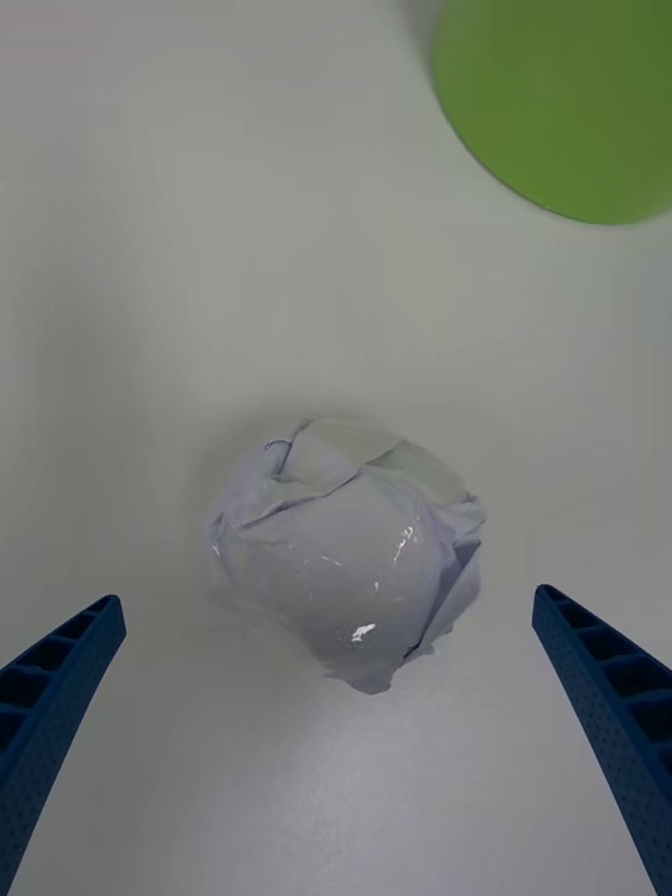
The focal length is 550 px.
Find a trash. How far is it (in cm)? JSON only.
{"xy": [364, 552], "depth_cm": 13.1}
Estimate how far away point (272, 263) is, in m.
0.216
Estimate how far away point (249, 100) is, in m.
0.235
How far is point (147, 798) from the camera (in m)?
0.159
